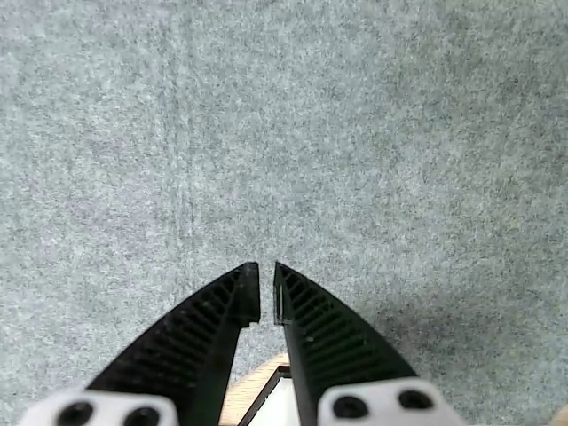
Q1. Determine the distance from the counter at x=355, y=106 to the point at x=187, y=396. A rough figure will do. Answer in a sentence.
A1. The straight-line distance between the counter at x=355, y=106 and the point at x=187, y=396 is 19 centimetres.

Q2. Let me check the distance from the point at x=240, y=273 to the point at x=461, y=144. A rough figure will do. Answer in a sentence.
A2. Measured in 3D, the distance from the point at x=240, y=273 to the point at x=461, y=144 is 17 centimetres.

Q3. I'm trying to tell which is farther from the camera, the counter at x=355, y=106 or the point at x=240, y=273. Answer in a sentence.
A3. Of the counter at x=355, y=106 and the point at x=240, y=273, the one with the larger depth is the counter at x=355, y=106.

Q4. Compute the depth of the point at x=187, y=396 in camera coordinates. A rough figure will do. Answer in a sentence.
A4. The point at x=187, y=396 has a depth from the camera of 8 centimetres.

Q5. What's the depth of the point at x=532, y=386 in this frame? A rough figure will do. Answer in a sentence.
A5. The estimated depth of the point at x=532, y=386 from the camera is 27 centimetres.

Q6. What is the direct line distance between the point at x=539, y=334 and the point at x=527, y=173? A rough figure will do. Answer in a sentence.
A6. The 3D distance between the point at x=539, y=334 and the point at x=527, y=173 comes to 11 centimetres.

